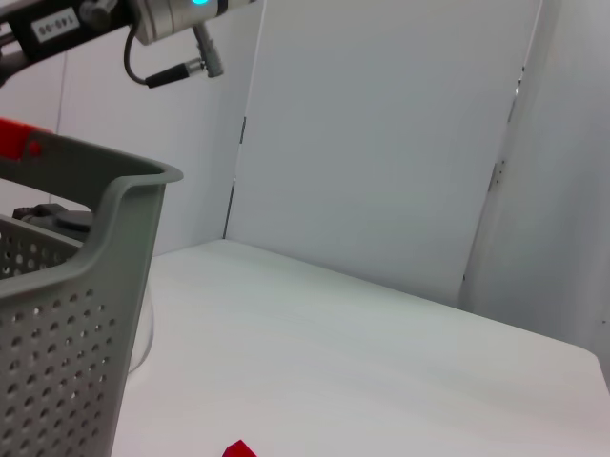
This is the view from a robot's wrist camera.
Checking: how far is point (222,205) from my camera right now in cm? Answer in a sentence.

The estimated depth of point (222,205) from the camera is 96.4 cm.

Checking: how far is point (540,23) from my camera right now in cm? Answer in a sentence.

The estimated depth of point (540,23) from the camera is 82.3 cm.

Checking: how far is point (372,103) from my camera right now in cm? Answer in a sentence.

The estimated depth of point (372,103) from the camera is 89.0 cm.

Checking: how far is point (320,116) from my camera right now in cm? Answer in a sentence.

The estimated depth of point (320,116) from the camera is 91.6 cm.

